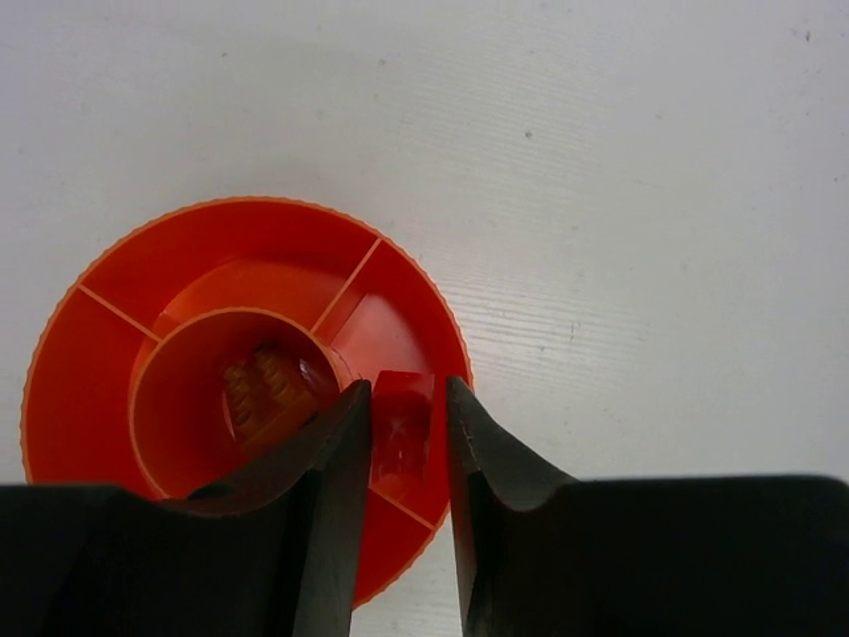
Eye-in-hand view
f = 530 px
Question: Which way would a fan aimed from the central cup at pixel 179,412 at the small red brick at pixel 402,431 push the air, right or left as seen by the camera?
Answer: Right

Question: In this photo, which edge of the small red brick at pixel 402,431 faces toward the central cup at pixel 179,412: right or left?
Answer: Left

